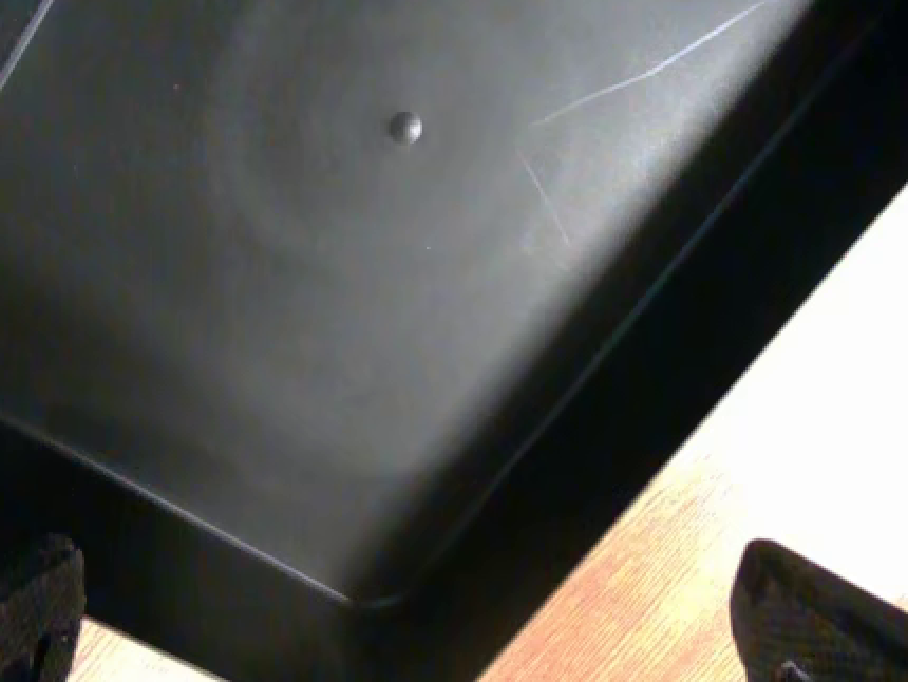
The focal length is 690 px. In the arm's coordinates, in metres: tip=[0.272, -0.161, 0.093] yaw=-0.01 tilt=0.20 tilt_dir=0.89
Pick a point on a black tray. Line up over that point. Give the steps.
Black tray: at (313, 343)
Where the gripper would land: (360, 350)
Error right in the picture ≈ -0.013 m
Error up in the picture ≈ 0.003 m
Picture right, in the arm's axes = (cos(yaw), sin(yaw)) = (cos(-0.01), sin(-0.01)) = (1.000, -0.010)
Picture up, in the arm's axes = (-sin(yaw), cos(yaw)) = (0.010, 1.000)
Move = error right × picture right + error up × picture up = -0.013 × (1.000, -0.010) + 0.003 × (0.010, 1.000) = (-0.013, 0.003) m
New position = tip + move = (0.272, -0.161) + (-0.013, 0.003) = (0.259, -0.158) m
Length of the move = √((-0.013)² + 0.003²) = 0.013 m
Lined up already (within 0.02 m)? 0.013 < 0.02, so yes
